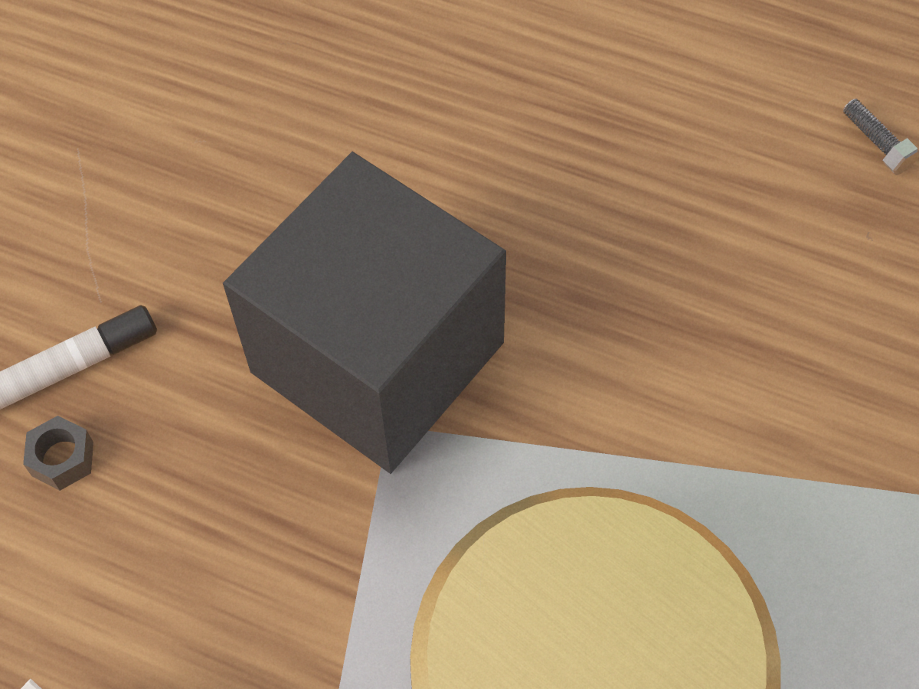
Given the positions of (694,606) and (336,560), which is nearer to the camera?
(694,606)

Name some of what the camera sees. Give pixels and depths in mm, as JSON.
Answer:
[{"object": "nut", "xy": [51, 437], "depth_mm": 392}, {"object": "bolt", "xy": [882, 138], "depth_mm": 431}]

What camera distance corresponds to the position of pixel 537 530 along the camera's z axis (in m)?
0.34

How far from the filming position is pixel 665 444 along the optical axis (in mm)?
393

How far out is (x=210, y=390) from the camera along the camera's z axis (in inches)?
15.86

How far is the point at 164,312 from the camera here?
1.360 feet

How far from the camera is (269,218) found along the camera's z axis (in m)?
0.43

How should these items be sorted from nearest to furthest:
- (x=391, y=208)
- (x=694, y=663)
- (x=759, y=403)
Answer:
1. (x=694, y=663)
2. (x=391, y=208)
3. (x=759, y=403)

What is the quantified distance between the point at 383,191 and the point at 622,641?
128mm

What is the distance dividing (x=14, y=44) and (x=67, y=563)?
178 mm

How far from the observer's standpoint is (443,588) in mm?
337

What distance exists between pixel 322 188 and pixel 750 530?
5.62 inches

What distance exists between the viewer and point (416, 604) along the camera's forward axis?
37.1 centimetres

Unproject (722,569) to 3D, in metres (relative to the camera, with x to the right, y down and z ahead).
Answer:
(0.061, 0.052, 0.338)

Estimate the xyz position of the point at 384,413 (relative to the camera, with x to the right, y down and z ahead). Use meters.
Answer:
(-0.018, 0.017, 0.356)

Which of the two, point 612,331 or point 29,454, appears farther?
point 612,331

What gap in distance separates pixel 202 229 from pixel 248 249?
0.02 metres

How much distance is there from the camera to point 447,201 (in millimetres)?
431
